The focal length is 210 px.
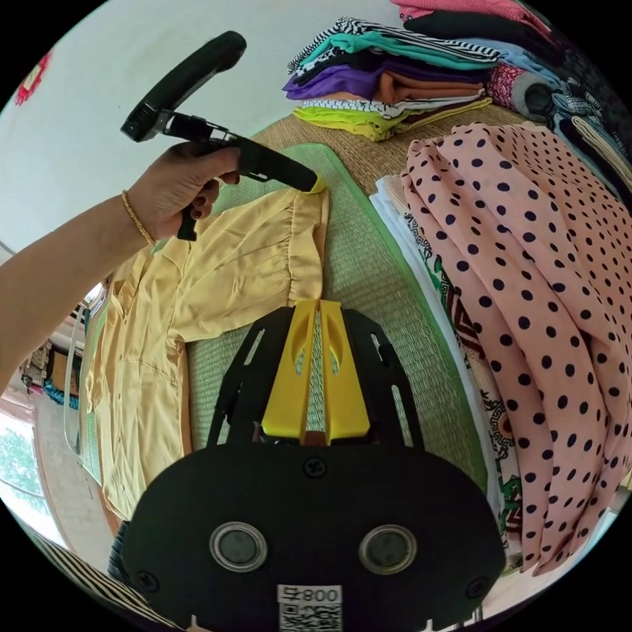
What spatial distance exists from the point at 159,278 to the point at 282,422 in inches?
17.34

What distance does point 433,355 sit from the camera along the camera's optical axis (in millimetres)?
145

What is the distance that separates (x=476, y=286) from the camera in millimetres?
97

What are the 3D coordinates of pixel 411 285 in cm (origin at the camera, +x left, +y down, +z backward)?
(-8.4, -2.6, -16.8)

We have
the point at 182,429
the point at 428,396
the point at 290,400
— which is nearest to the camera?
the point at 290,400

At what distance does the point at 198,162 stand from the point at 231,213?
7.18 inches

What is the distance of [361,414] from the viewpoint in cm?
6.4

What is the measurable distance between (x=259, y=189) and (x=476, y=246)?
1.155 feet

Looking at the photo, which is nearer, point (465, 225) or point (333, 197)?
point (465, 225)

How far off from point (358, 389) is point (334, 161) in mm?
332

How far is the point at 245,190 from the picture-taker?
337 millimetres

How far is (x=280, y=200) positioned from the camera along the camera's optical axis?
0.26 meters

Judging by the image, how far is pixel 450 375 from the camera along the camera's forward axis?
0.441 ft

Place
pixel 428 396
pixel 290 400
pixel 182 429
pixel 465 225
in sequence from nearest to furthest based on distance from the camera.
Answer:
pixel 290 400 → pixel 465 225 → pixel 428 396 → pixel 182 429

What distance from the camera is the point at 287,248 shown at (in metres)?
0.23

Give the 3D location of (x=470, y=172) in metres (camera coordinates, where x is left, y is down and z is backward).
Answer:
(-0.103, -0.093, -0.093)

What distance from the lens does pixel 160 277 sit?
0.35 m

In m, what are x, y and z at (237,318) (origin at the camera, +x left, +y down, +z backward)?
(0.094, 0.004, -0.234)

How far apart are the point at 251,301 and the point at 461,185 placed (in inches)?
9.19

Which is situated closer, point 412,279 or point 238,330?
point 412,279

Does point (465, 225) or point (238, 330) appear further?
point (238, 330)

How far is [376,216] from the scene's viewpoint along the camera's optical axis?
0.20 meters

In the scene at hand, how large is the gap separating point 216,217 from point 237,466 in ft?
1.28
